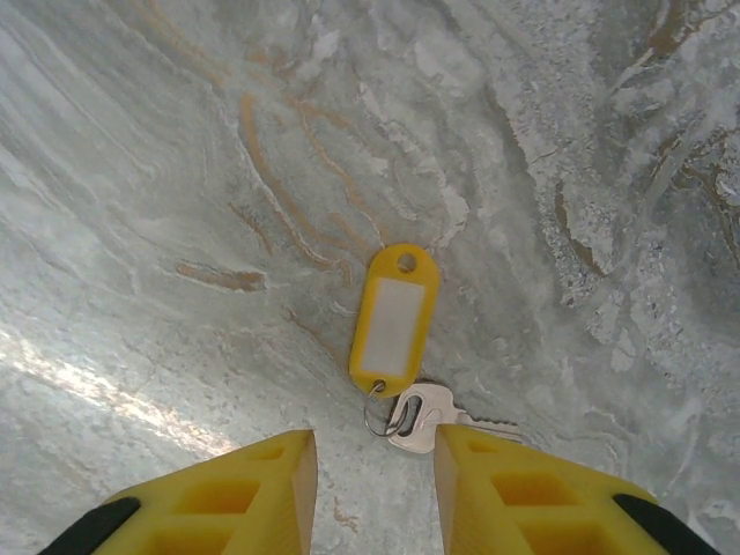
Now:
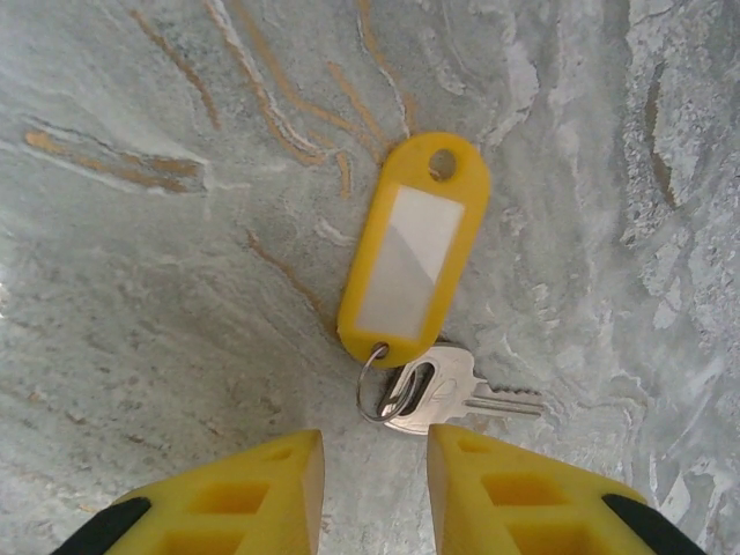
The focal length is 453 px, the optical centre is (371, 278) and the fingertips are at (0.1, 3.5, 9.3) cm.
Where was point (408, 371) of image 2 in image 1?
[402, 402]
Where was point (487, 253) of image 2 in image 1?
[451, 317]
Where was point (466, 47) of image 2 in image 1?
[414, 193]
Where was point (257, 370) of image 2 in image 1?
[298, 400]
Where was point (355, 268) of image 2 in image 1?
[357, 331]
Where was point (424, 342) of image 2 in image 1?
[409, 378]
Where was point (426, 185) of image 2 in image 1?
[397, 276]
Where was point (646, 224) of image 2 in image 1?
[581, 289]
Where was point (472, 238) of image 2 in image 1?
[432, 307]
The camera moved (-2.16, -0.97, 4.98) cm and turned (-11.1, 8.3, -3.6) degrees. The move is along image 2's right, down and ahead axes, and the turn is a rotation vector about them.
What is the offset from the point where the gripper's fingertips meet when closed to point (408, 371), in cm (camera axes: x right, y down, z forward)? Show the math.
Same point in image 1: (402, 402)
Lens distortion: small
Without the rotation = (402, 402) rotated by (11.1, -8.3, 3.6) degrees = (331, 311)
Shift in x = 331 - 408 = -77 px
Pixels from centre = 331 - 371 = -40 px
Depth = (focal length * move right - pixels from centre * move ahead) / shift = (453 * (-2.16) - (-40) * 4.98) / (-77) = (-978.48 - (-199.2)) / (-77) = -779.28 / (-77) = 10.1 cm
Right of the camera = (x - centre x) * depth / focal length = (408 - 371) * 10.1 / 453 = 0.8 cm
Down from the camera = (y - centre y) * depth / focal length = (371 - 278) * 10.1 / 453 = 2.1 cm
Offset = (right, down, depth) - fingertips = (0.8, 2.1, 10.1) - (0.1, 3.5, 9.3) = (0.7, -1.4, 0.8) cm
Between the fingers? maybe
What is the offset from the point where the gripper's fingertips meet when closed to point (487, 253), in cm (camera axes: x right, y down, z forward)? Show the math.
Same point in image 1: (451, 317)
Lens distortion: small
Without the rotation = (451, 317) rotated by (11.1, -8.3, 3.6) degrees = (385, 232)
Shift in x = 385 - 487 = -102 px
Pixels from centre = 385 - 371 = 14 px
Depth = (focal length * move right - pixels from centre * move ahead) / shift = (453 * (-2.16) - 14 * 4.98) / (-102) = (-978.48 - 69.72) / (-102) = -1048.2 / (-102) = 10.3 cm
Right of the camera = (x - centre x) * depth / focal length = (487 - 371) * 10.3 / 453 = 2.6 cm
Down from the camera = (y - centre y) * depth / focal length = (253 - 278) * 10.3 / 453 = -0.6 cm
Offset = (right, down, depth) - fingertips = (2.6, -0.6, 10.3) - (0.1, 3.5, 9.3) = (2.5, -4.1, 1.0) cm
Between the fingers? no
